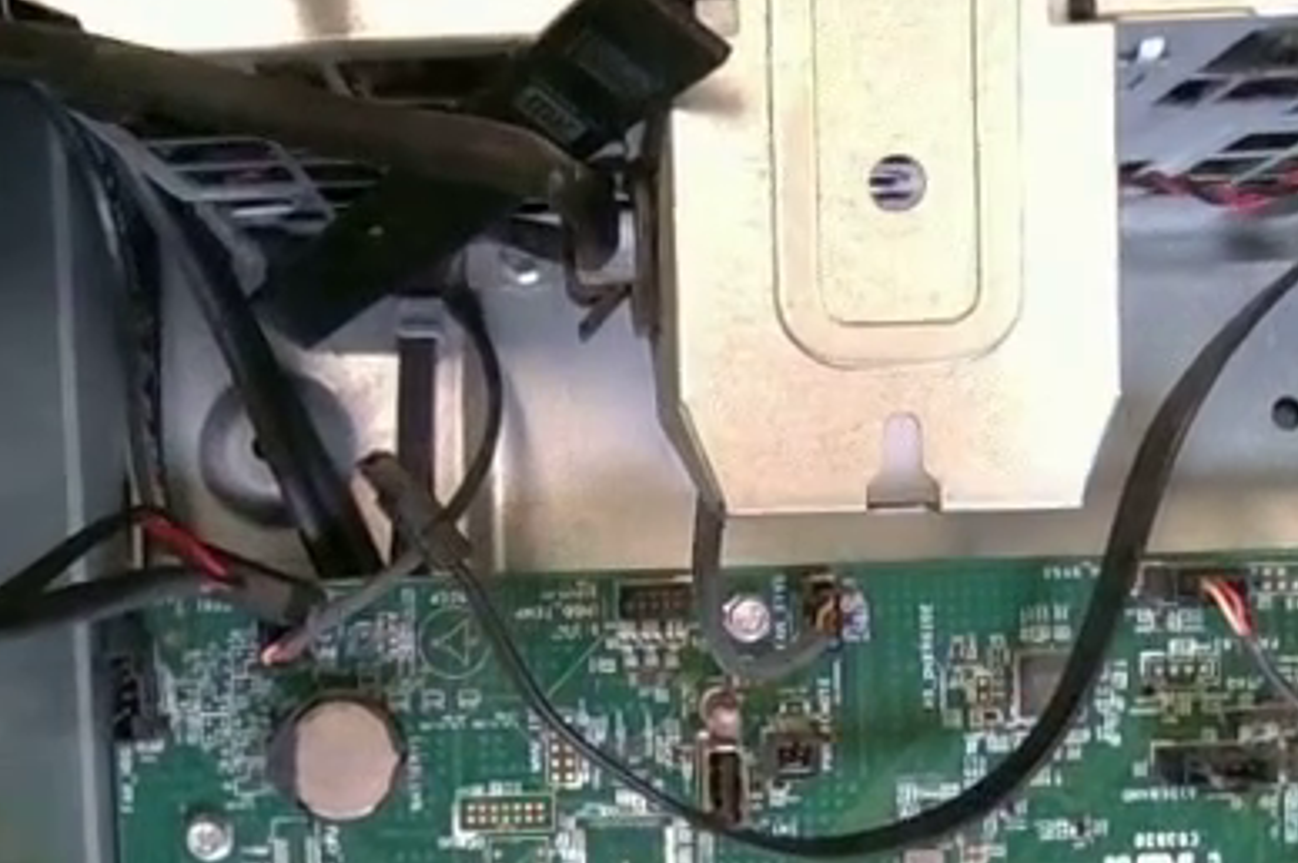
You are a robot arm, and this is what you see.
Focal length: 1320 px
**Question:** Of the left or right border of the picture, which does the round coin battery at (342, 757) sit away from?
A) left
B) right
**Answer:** B)

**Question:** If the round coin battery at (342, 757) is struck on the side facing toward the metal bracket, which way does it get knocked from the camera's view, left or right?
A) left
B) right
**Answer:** A)

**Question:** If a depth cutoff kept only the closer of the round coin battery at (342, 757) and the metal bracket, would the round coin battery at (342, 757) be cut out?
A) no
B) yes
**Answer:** B)

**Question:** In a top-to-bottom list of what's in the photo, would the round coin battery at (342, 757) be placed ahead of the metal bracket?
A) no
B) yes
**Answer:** A)

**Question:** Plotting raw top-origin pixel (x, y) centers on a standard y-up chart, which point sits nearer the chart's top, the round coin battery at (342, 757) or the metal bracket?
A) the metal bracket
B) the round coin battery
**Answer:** B)

